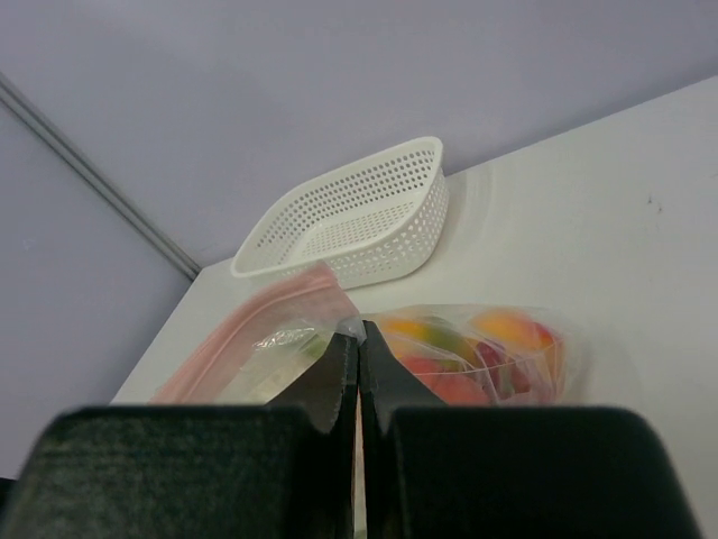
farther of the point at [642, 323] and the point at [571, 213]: the point at [571, 213]
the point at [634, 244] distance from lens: 16.5 inches
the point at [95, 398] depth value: 32.1 inches
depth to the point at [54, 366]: 30.3 inches
